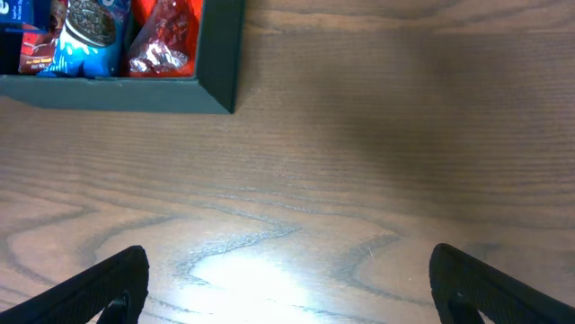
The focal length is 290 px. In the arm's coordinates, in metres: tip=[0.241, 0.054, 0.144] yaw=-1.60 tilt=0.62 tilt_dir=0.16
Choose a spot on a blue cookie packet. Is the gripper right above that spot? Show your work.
Blue cookie packet: at (91, 40)
Going straight down, the gripper lands at: (308, 234)
Gap right in the image ~ -0.159 m
Gap up in the image ~ 0.143 m
Image right, in the arm's axes = (cos(yaw), sin(yaw)) = (cos(-1.60), sin(-1.60)) = (-0.029, -1.000)
Image up, in the arm's axes = (-sin(yaw), cos(yaw)) = (1.000, -0.029)
Move = gap right * image right + gap up * image up = -0.159 * (-0.029, -1.000) + 0.143 * (1.000, -0.029) = (0.148, 0.155) m
Target = tip + move = (0.241, 0.054) + (0.148, 0.155) = (0.389, 0.209) m
Length of the move = sqrt(0.148**2 + 0.155**2) = 0.214 m
Lined up (within 0.02 m)? 0.214 >= 0.02, so no
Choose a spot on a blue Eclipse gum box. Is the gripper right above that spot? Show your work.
Blue Eclipse gum box: at (34, 21)
Going straight down, the gripper lands at: (308, 234)
Gap right in the image ~ -0.220 m
Gap up in the image ~ 0.170 m
Image right, in the arm's axes = (cos(yaw), sin(yaw)) = (cos(-1.60), sin(-1.60)) = (-0.029, -1.000)
Image up, in the arm's axes = (-sin(yaw), cos(yaw)) = (1.000, -0.029)
Move = gap right * image right + gap up * image up = -0.220 * (-0.029, -1.000) + 0.170 * (1.000, -0.029) = (0.176, 0.215) m
Target = tip + move = (0.241, 0.054) + (0.176, 0.215) = (0.417, 0.269) m
Length of the move = sqrt(0.176**2 + 0.215**2) = 0.278 m
Lined up (within 0.02 m)? 0.278 >= 0.02, so no
